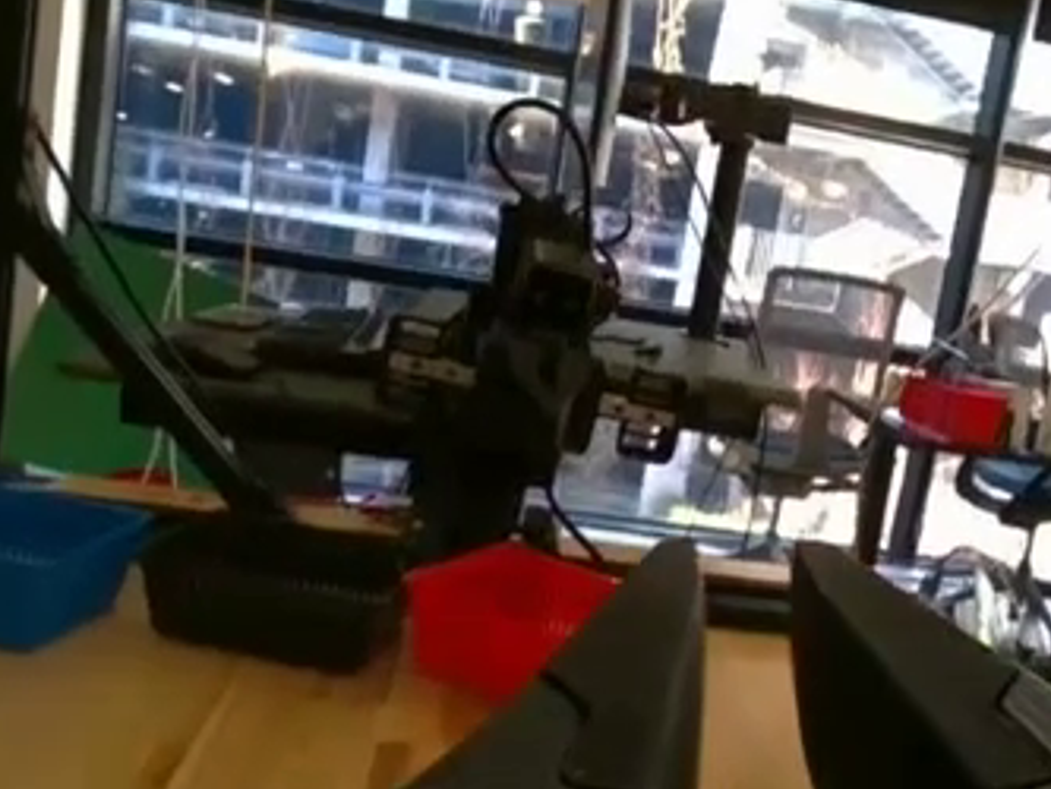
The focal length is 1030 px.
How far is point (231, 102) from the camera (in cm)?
332.8
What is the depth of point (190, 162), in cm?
334.5
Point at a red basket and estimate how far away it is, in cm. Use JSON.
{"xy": [497, 651], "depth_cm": 60.5}
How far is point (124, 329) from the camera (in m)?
0.70
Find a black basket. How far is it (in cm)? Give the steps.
Pixel: (279, 591)
Edge pixels: (145, 570), (403, 611)
Span in the image = √((403 − 145)² + (611 − 570)²) = 261 px
Physical span ≈ 15.3 cm
Distance = focal length × physical span / span in the image = 1030 × 15.3 / 261 = 60.4 cm
